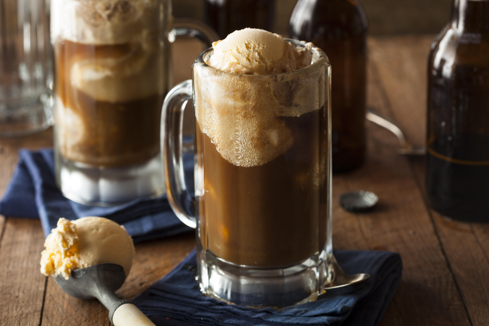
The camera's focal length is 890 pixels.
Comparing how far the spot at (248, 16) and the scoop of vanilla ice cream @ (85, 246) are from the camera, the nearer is the scoop of vanilla ice cream @ (85, 246).
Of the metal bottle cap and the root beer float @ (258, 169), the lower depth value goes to the root beer float.
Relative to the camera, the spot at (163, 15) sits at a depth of 0.646 m.
